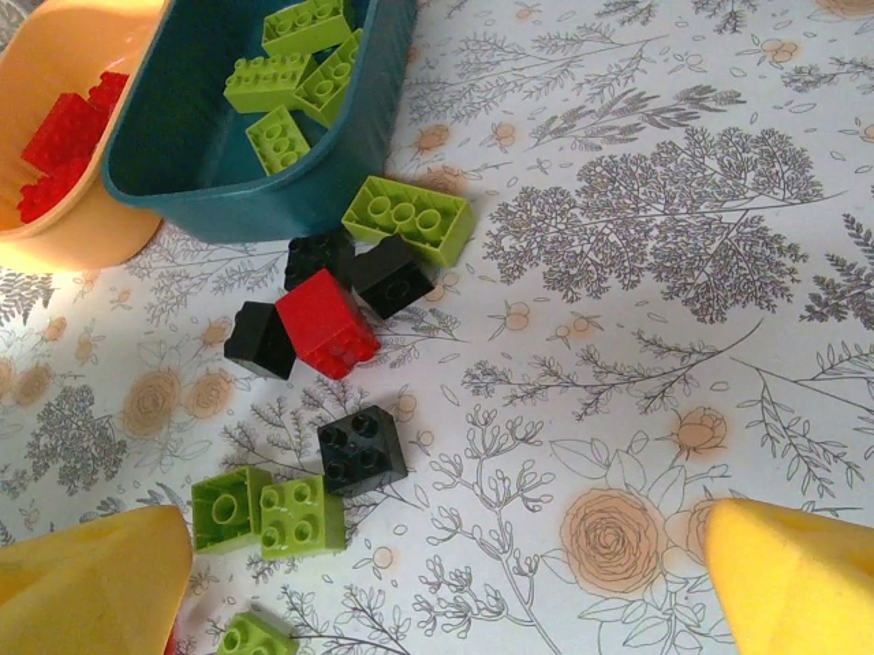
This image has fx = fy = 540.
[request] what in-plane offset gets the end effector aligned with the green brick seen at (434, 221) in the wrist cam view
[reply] Left: 3 millimeters, then up: 4 millimeters.
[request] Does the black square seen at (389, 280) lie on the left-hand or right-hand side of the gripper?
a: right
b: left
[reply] b
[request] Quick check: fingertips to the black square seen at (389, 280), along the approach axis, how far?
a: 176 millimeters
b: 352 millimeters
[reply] a
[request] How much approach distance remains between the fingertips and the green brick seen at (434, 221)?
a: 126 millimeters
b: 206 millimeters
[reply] b
